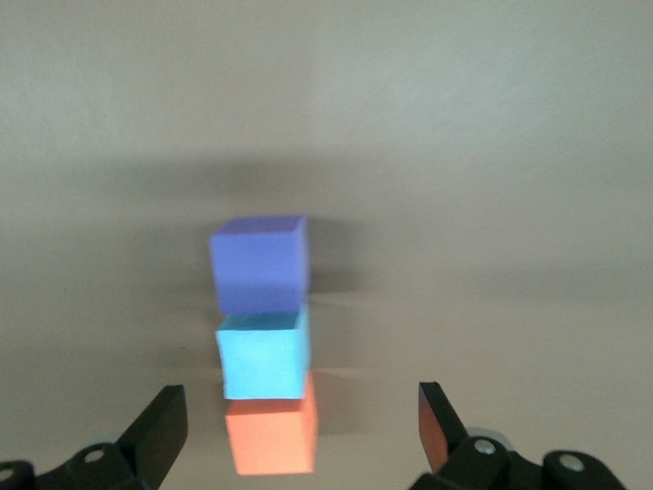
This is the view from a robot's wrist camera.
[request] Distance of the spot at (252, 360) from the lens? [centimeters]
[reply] Approximately 28 centimeters.
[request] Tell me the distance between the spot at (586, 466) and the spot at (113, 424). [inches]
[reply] About 16 inches apart.
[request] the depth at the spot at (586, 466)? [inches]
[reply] About 4 inches from the camera.
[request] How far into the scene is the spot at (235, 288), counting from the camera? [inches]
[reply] Approximately 11 inches.
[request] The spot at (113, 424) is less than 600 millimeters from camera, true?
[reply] Yes.
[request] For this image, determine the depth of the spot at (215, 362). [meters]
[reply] Its depth is about 0.36 meters.
